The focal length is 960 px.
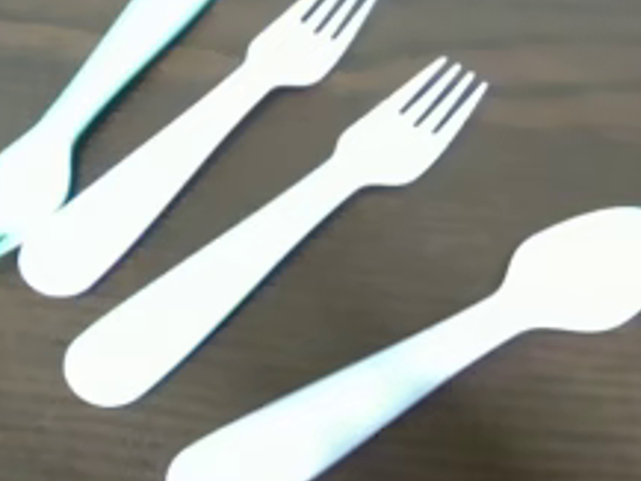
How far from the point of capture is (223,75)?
1.022ft

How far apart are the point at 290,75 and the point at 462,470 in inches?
5.54

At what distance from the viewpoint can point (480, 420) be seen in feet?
0.811

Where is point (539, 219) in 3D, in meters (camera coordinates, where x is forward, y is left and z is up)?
(0.296, -0.062, 0.006)

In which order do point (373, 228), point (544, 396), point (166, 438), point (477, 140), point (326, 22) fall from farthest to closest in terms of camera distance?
point (326, 22) → point (477, 140) → point (373, 228) → point (544, 396) → point (166, 438)

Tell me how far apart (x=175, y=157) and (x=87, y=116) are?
3.0 cm

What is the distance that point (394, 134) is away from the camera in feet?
1.004

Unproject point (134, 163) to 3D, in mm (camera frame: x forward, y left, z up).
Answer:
(277, 55, 22)

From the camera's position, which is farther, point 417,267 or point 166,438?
point 417,267

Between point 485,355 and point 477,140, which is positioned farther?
point 477,140

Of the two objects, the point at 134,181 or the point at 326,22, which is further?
the point at 326,22

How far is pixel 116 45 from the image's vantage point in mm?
307

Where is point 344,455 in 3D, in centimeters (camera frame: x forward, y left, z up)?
(23.2, -0.5, -5.2)

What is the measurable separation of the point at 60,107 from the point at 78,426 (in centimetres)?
10.7

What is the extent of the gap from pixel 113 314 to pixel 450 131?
0.127 meters

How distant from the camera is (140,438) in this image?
0.224 m

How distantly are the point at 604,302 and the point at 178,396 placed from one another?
0.122 metres

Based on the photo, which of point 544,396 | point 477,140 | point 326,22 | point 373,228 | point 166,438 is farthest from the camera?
point 326,22

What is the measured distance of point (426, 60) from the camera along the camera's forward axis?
335mm

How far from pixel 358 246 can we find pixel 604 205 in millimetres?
80

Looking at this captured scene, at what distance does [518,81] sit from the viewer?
1.103ft

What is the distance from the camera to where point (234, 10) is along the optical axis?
0.333 m

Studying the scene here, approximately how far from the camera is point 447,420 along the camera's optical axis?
0.245 metres
